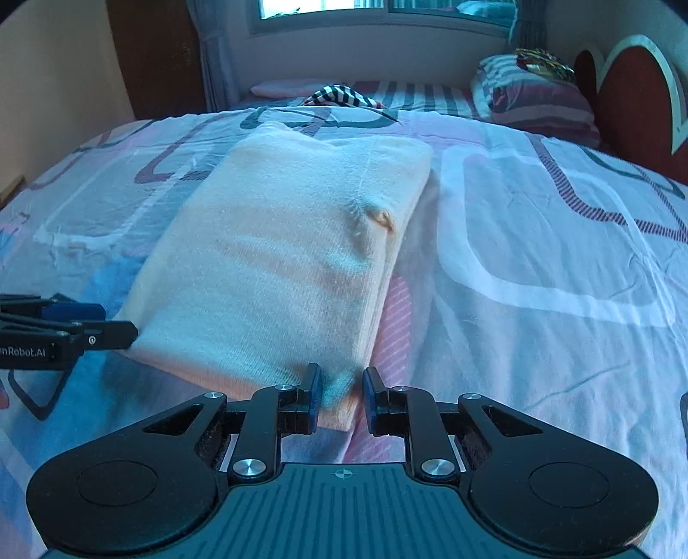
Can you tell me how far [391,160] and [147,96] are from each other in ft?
8.900

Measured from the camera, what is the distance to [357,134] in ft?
1.261

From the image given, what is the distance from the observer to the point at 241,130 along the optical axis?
435 millimetres

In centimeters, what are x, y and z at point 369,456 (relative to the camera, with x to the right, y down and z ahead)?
(1.2, 7.6, 14.2)

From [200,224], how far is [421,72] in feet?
6.219

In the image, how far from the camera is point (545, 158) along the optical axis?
0.340 m

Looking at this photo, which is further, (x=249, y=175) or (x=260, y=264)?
(x=249, y=175)

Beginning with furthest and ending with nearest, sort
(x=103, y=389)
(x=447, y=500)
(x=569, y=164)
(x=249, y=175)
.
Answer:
(x=569, y=164) → (x=249, y=175) → (x=103, y=389) → (x=447, y=500)

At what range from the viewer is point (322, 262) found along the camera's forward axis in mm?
194

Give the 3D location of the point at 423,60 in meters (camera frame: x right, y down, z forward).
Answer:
(0.460, -1.383, 1.459)

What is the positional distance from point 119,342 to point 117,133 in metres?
0.700

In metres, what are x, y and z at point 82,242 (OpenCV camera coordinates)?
(-0.309, -0.065, 0.282)

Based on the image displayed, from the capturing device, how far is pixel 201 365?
0.148 m

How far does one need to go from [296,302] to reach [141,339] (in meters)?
0.105

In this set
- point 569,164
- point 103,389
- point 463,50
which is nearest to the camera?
point 103,389

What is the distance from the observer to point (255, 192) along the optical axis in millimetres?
239

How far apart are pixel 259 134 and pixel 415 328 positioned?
258 millimetres

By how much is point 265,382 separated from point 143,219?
27.1 centimetres

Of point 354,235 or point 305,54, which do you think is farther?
point 305,54

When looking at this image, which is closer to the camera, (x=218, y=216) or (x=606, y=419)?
(x=606, y=419)

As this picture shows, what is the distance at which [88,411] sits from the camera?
158 millimetres

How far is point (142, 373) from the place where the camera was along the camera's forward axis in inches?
6.98

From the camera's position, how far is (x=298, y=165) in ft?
0.851
